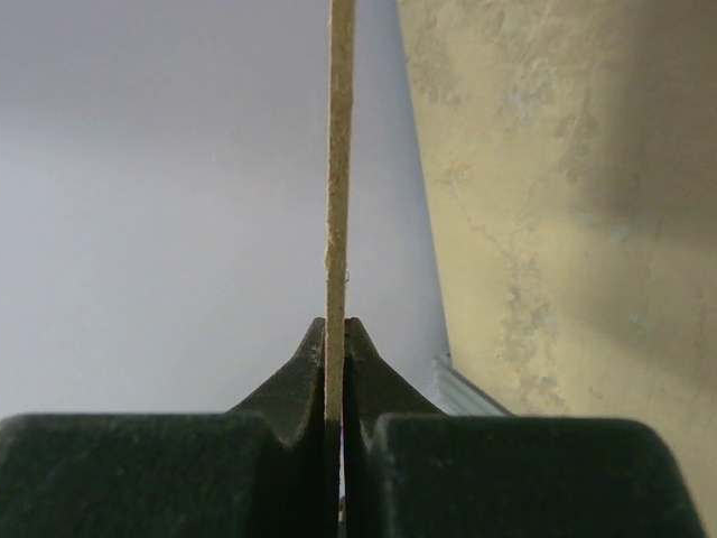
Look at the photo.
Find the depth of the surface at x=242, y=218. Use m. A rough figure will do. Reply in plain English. The distance from the camera to the surface at x=242, y=218 comes out to 0.65m.
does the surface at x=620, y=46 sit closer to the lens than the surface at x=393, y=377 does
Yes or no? no
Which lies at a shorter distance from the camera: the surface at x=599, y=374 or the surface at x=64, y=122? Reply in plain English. Of the surface at x=599, y=374 and the surface at x=64, y=122, the one in front from the camera's view is the surface at x=599, y=374.
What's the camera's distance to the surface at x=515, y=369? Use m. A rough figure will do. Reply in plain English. The distance from the camera to the surface at x=515, y=369 is 0.56m.
